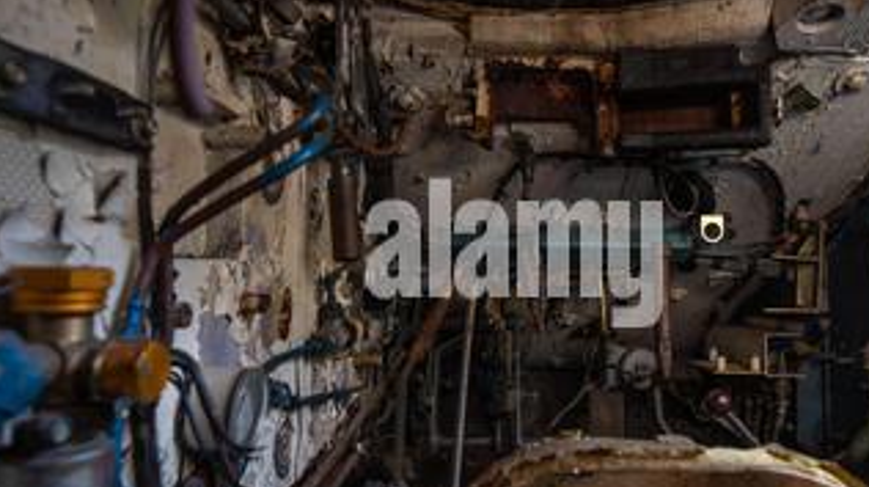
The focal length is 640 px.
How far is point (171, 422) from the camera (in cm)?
55.9
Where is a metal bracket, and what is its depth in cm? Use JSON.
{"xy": [50, 94], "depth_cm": 42.4}
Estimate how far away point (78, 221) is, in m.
0.465
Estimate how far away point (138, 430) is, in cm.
50.5
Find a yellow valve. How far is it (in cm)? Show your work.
Position in the image: (133, 370)
Edge pixels: (94, 375), (169, 364)
Size in pixels = √((169 − 94)² + (375 − 364)²) = 76 px
Actual size ≈ 4.9 cm
Distance from the camera = focal length × actual size ÷ size in pixels = 640 × 4.9 ÷ 76 = 41.3 cm
